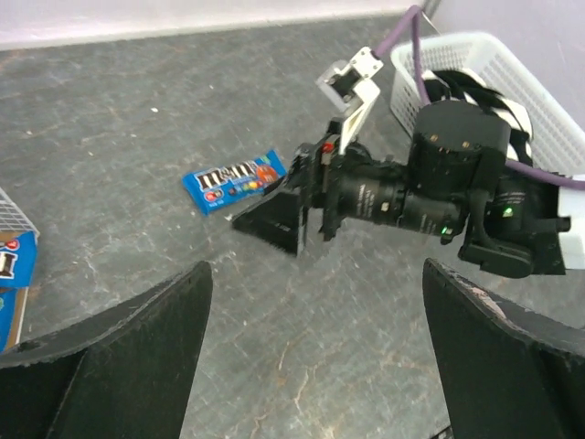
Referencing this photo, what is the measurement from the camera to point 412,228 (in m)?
0.341

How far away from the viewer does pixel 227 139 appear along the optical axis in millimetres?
589

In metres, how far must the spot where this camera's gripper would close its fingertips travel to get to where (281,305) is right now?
0.352

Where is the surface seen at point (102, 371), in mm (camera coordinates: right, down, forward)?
(-36, 29, 77)

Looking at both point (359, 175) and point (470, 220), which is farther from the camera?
point (359, 175)

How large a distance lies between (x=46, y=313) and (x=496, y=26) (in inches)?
35.45

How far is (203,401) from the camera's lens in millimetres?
424

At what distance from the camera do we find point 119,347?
0.083 metres

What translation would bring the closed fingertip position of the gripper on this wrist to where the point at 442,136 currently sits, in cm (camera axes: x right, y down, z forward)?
(9.7, -7.7, 12.2)

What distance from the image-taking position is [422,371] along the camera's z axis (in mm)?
486

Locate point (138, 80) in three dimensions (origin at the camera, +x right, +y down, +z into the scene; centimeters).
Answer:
(-22.8, -20.7, 60.5)

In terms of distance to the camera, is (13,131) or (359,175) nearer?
(359,175)

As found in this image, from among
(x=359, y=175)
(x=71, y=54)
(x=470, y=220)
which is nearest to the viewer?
(x=470, y=220)

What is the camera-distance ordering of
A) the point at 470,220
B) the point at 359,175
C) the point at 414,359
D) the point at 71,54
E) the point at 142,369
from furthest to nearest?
the point at 71,54
the point at 414,359
the point at 359,175
the point at 470,220
the point at 142,369

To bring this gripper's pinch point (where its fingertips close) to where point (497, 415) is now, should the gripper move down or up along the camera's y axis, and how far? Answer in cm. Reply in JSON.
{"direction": "down", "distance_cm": 2.4}

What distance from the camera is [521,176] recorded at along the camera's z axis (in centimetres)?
31.8

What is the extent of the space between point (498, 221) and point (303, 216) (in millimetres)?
160

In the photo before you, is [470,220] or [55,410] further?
[470,220]

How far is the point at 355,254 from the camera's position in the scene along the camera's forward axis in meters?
0.544

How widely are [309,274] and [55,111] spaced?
0.406 m

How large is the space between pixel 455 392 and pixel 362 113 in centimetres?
25.2

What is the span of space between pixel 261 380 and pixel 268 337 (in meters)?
0.047

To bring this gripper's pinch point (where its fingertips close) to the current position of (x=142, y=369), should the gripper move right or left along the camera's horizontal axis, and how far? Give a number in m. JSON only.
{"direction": "left", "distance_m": 0.043}

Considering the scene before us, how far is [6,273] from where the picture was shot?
0.412 meters

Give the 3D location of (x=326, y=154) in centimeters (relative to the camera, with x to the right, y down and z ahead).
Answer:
(2.9, -5.4, 32.3)

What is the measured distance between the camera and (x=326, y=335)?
484 millimetres

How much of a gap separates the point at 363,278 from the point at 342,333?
8.2cm
